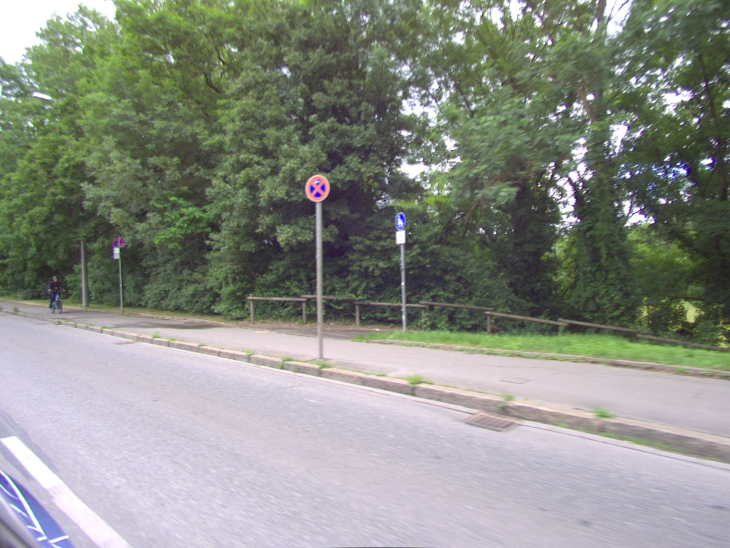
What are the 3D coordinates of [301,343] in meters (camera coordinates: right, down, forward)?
(-1.46, 1.54, 10.52)

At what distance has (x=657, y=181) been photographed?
16707 mm

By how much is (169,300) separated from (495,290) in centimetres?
1248

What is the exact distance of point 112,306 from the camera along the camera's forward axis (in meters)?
27.2

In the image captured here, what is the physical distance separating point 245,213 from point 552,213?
12.7 meters

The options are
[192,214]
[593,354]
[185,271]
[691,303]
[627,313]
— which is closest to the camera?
[593,354]

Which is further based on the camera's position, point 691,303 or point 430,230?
point 691,303

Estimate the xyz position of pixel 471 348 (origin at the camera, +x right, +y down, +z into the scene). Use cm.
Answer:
(194, 132, 824)

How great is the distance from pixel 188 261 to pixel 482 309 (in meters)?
10.9

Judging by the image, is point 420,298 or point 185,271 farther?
point 185,271

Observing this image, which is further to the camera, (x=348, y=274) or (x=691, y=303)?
(x=691, y=303)

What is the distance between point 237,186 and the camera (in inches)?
562

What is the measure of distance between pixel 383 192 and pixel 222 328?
21.0 ft

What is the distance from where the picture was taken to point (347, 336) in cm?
1228

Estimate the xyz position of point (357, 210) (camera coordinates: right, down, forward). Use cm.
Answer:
(-24, -194, 1442)

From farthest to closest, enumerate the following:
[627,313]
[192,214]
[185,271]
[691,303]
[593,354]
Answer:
1. [691,303]
2. [185,271]
3. [192,214]
4. [627,313]
5. [593,354]

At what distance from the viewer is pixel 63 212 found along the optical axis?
2009 cm

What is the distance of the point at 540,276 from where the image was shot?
767 inches

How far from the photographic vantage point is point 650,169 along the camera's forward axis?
1837cm

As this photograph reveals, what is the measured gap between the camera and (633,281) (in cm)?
1350

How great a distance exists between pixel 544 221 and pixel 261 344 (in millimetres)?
13460

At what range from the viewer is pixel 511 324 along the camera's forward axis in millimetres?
14068

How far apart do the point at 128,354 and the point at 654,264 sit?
17.4 metres
